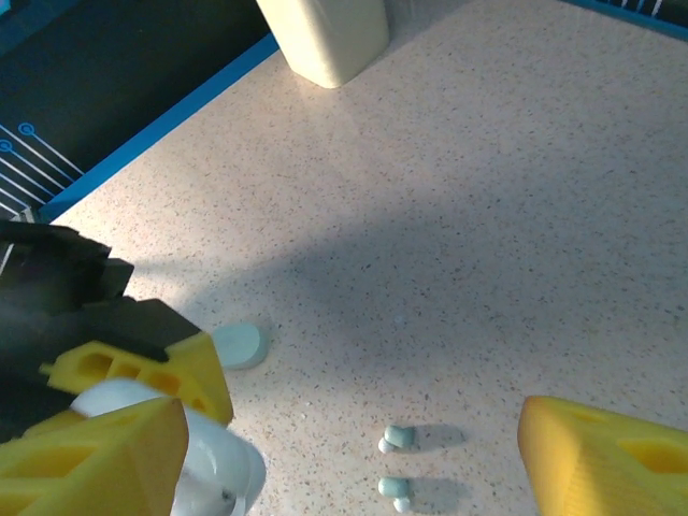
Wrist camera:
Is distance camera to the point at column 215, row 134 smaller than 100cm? yep
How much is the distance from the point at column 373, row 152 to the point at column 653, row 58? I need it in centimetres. about 30.7cm
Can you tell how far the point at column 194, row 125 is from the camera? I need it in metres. about 0.611m
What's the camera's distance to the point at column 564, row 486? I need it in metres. about 0.075m
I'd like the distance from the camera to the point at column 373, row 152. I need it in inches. about 19.2in
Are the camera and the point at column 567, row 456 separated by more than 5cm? yep
